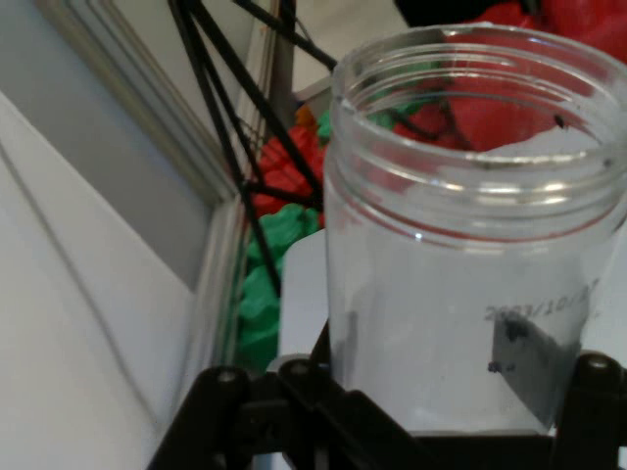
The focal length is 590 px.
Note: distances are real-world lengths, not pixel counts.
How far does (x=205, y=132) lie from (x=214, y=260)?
0.272m

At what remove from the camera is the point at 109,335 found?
78.8cm

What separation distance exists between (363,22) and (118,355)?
3.368ft

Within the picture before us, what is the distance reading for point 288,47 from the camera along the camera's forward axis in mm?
1994

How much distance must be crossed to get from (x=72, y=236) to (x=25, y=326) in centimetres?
16.0

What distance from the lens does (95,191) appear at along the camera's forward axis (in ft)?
2.900

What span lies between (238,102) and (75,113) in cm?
66.6

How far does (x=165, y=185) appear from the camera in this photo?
1078mm

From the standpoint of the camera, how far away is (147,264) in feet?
3.049

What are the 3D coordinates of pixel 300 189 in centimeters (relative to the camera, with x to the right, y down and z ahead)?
(-2.6, -8.8, 114.5)

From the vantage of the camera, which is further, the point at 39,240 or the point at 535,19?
the point at 535,19

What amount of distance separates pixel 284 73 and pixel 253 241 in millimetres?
947

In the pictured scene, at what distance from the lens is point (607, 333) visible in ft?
1.814

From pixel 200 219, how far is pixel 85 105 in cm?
30.0

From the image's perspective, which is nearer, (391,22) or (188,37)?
(188,37)

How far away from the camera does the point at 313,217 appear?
1.093 meters

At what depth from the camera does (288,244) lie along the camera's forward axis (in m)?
1.043

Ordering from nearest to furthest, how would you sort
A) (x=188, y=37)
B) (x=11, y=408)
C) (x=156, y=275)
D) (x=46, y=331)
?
(x=11, y=408) < (x=46, y=331) < (x=188, y=37) < (x=156, y=275)

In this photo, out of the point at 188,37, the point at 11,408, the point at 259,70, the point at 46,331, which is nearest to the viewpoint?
the point at 11,408

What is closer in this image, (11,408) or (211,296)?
(11,408)

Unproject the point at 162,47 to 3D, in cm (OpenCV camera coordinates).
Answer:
(-30.5, -37.9, 120.3)

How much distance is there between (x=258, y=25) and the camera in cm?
204.4

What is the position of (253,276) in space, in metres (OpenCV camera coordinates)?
(-0.103, 0.071, 1.010)
